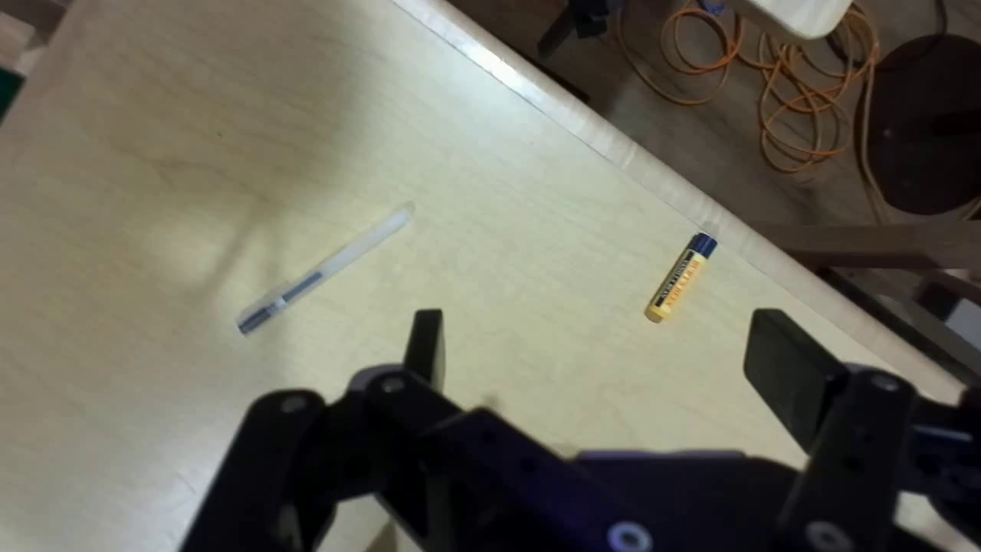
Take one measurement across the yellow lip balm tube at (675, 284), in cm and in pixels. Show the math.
Actual span ≈ 7.5 cm
Edges: (652, 320), (709, 234)
Span in pixels = √((709 − 652)² + (320 − 234)²) = 103 px
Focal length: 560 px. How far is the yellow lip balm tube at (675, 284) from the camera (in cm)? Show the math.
Depth = focal length × actual span ÷ span in pixels = 560 × 7.5 ÷ 103 = 40.8 cm
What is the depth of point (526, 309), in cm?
41.3
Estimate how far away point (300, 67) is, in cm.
37.4
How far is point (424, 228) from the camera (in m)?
0.397
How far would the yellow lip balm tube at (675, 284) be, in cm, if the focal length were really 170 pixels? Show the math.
Depth = focal length × actual span ÷ span in pixels = 170 × 7.5 ÷ 103 = 12.4 cm
